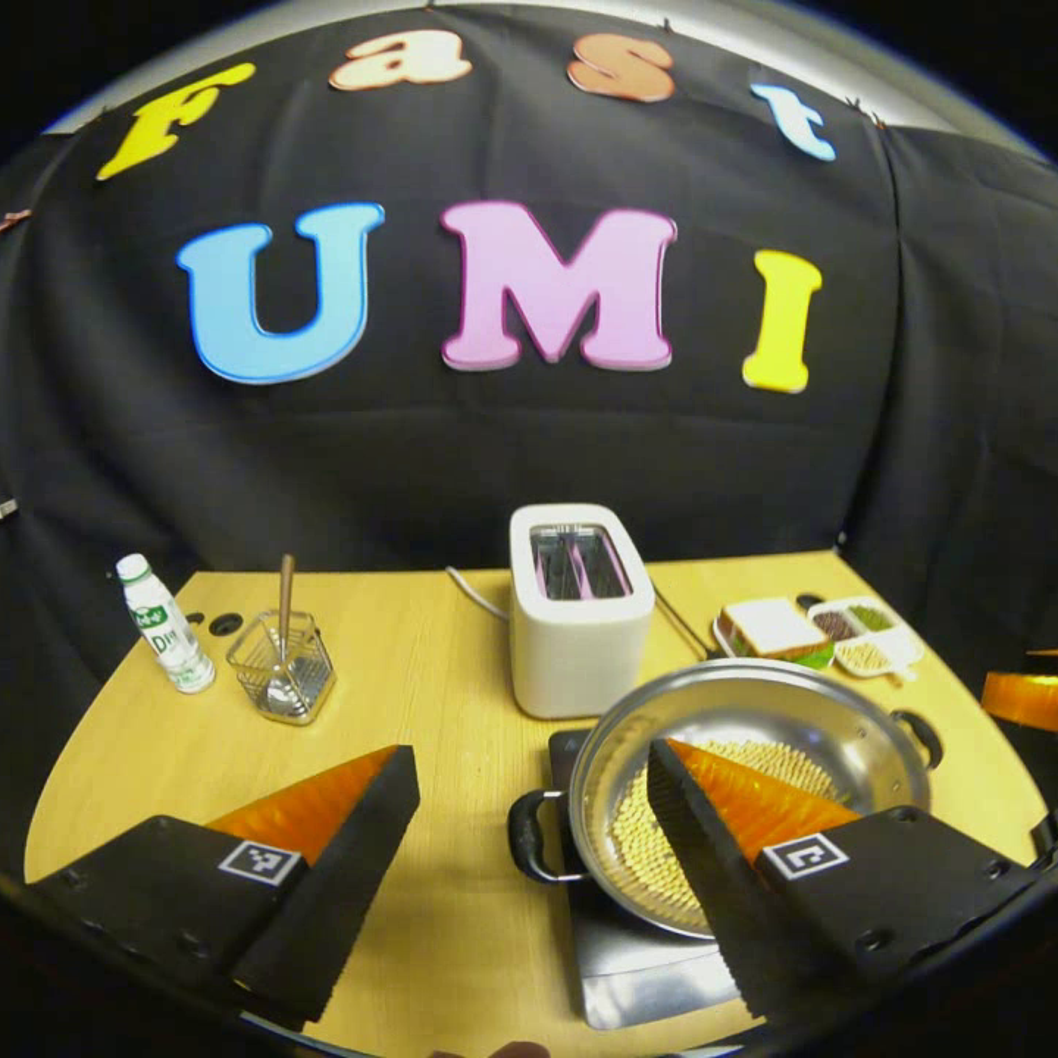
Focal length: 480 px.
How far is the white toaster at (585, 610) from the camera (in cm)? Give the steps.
Physical size ≈ 12.1 cm
Edge pixels: (511, 611), (652, 610)
Size in pixels = √((652 − 511)² + (611 − 610)²) = 141 px
Depth = focal length × physical size ÷ size in pixels = 480 × 12.1 ÷ 141 = 41.2 cm
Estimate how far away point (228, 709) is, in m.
0.436
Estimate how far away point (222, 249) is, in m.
0.472
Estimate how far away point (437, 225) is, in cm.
53.4
